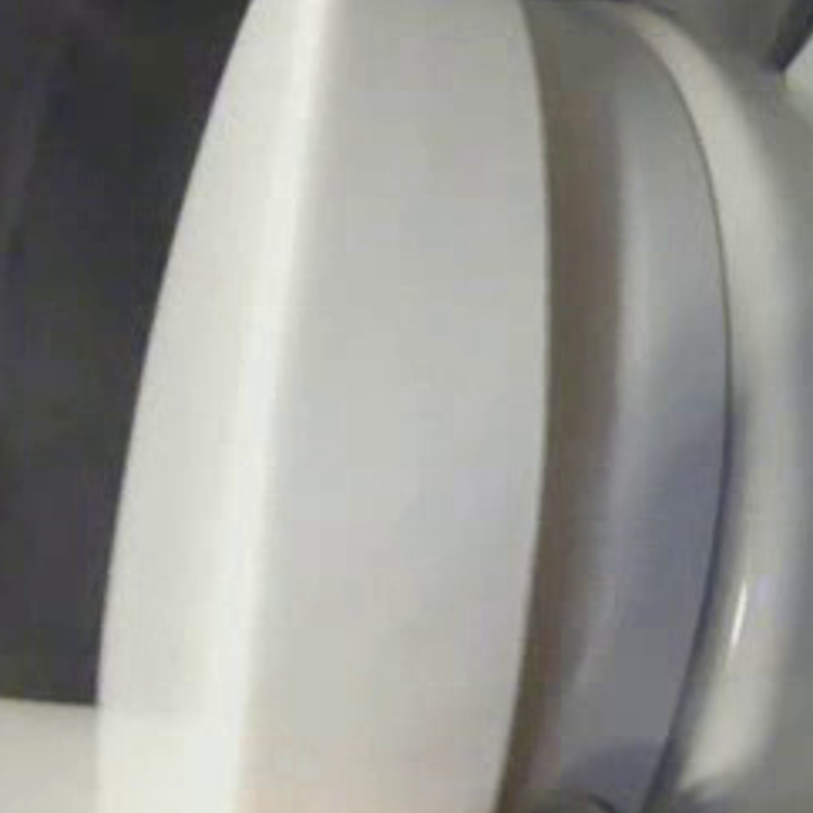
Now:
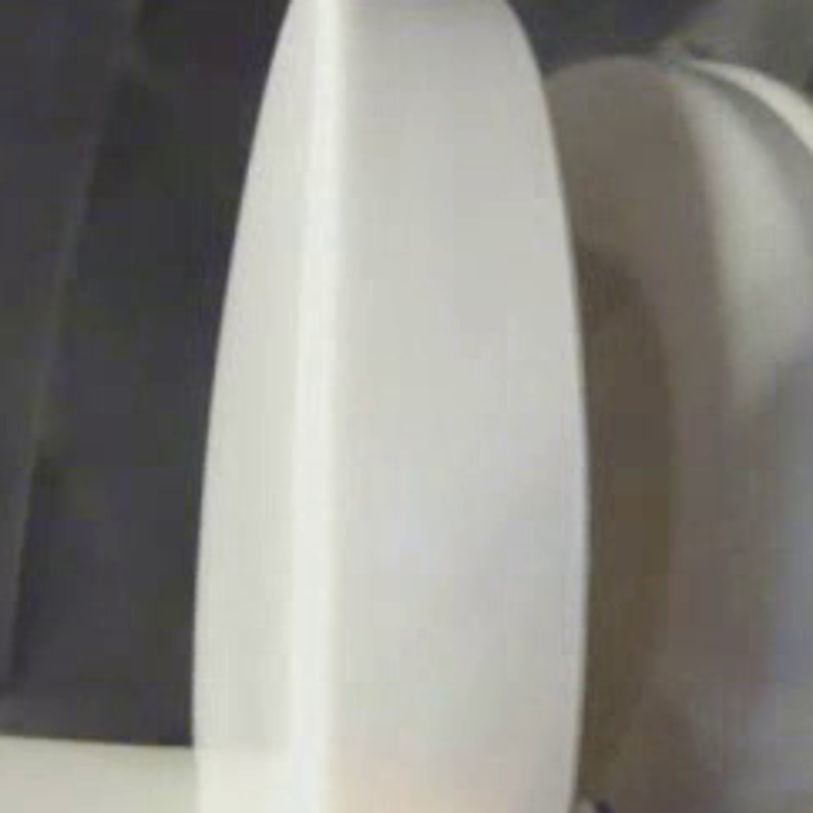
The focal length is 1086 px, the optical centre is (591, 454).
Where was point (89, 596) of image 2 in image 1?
[29, 549]
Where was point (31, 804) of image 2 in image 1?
out of view
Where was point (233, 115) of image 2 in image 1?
[184, 70]
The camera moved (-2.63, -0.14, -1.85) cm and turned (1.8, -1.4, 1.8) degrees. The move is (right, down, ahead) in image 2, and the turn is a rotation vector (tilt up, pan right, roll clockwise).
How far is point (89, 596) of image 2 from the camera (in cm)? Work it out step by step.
Match in image 1: (29, 549)
Lens distortion: too large to triangulate
Depth ≈ 102.3 cm
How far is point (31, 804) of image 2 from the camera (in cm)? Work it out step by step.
Match in image 1: out of view, so can't triangulate
Depth ≈ 50.8 cm
